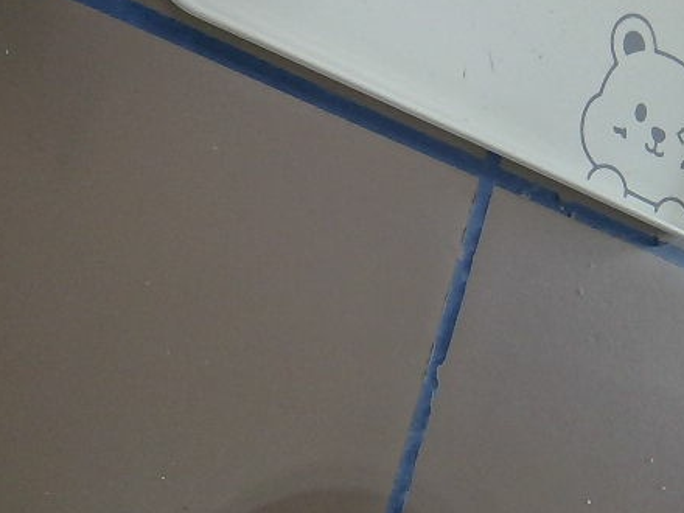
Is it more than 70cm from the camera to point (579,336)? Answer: No
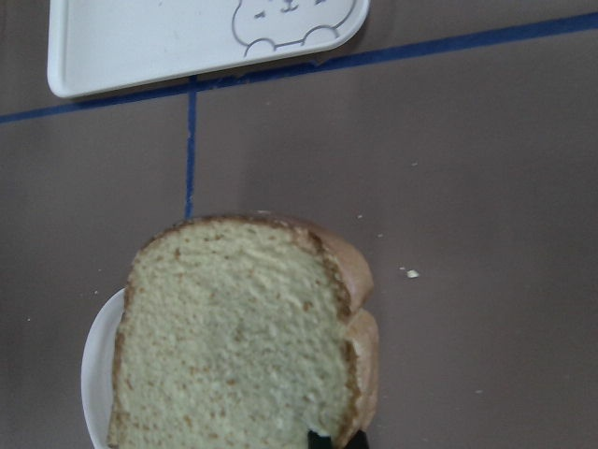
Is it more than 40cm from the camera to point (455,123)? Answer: No
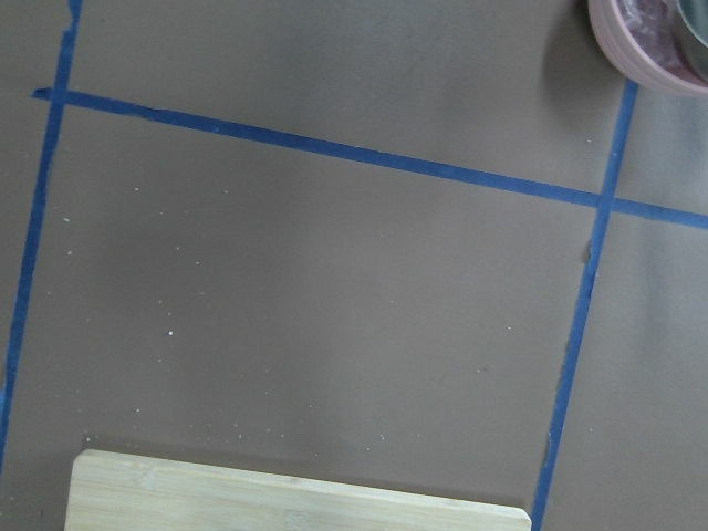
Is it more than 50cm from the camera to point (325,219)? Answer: No
